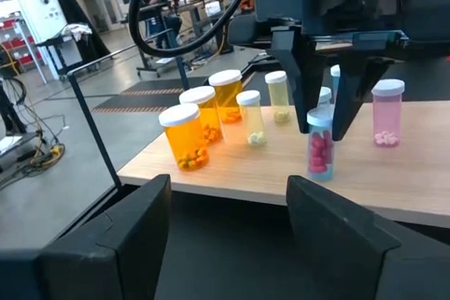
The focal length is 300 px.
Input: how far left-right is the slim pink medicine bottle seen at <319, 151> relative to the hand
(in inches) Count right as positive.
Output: +3.6
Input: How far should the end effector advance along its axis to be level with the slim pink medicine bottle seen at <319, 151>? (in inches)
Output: 5.8
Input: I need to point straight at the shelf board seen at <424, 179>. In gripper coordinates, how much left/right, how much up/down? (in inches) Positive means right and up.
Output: +6.7, -2.4
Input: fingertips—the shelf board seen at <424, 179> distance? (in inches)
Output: 8.5
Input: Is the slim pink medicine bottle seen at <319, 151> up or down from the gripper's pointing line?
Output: down
